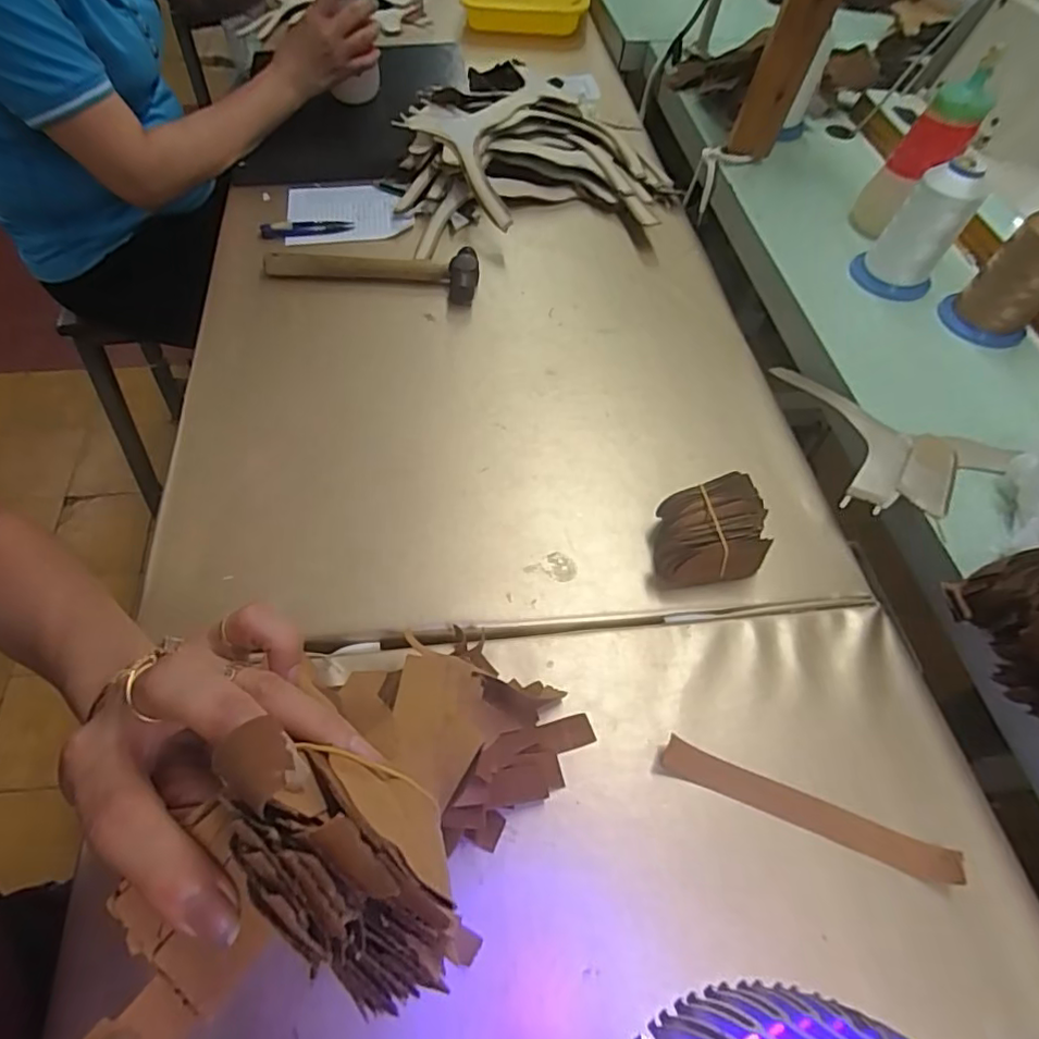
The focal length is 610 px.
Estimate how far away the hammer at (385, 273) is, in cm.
61.3
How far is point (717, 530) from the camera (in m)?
0.411
